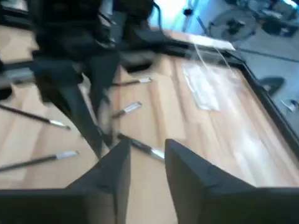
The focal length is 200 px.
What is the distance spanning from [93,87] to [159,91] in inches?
13.18

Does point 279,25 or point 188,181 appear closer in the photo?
point 188,181

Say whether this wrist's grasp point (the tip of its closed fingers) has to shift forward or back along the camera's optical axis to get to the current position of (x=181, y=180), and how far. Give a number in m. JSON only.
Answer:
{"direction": "back", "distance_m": 0.027}

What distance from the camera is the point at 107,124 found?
166mm

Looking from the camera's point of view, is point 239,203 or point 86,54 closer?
point 239,203

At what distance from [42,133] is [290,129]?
0.544 m

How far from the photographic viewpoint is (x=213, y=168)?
7.5 centimetres

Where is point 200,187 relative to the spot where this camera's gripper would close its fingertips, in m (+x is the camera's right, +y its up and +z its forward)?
(0.016, -0.005, -0.043)

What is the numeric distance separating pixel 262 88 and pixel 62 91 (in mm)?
595

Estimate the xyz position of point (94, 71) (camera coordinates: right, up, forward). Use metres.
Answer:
(-0.047, 0.034, 0.167)

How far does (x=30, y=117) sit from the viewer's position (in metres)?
0.340

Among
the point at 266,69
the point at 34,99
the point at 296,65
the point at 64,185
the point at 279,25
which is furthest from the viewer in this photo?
the point at 279,25

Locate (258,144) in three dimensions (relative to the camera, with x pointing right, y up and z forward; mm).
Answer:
(237, -72, 468)

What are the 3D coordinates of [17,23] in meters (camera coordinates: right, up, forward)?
(-0.347, 0.233, 0.498)

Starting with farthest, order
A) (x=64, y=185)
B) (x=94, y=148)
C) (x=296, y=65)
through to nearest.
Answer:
(x=296, y=65), (x=64, y=185), (x=94, y=148)

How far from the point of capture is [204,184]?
64 millimetres

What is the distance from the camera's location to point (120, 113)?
1.337 ft

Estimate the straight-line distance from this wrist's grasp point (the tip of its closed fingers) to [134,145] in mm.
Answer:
259

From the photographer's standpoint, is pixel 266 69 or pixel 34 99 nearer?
pixel 34 99

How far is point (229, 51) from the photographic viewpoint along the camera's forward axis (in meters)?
0.718

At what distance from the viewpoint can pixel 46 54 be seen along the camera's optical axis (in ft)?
0.542

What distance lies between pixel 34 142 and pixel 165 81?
338mm

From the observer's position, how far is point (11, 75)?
148 mm

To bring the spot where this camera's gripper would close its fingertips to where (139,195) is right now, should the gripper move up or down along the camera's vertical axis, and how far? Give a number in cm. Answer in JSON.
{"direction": "down", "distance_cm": 10.8}

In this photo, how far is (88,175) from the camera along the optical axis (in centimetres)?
6.4

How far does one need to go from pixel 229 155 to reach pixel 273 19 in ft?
13.650

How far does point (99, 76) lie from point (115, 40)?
0.420 meters
